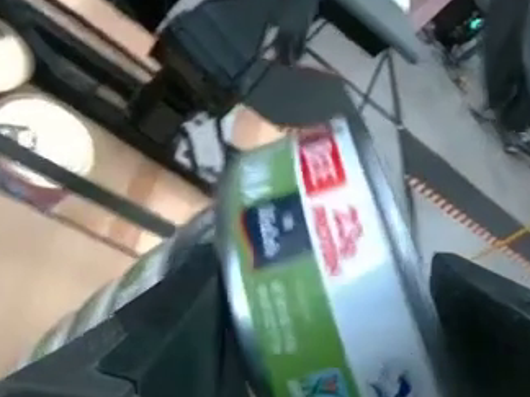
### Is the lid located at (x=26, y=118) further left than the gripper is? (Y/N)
Y

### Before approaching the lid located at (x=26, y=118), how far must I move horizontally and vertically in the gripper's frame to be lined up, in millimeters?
Left 208 millimeters, then down 39 millimeters

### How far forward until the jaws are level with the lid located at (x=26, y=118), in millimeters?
Roughly 295 millimeters

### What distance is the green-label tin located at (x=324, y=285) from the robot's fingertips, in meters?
Roughly 0.022 meters

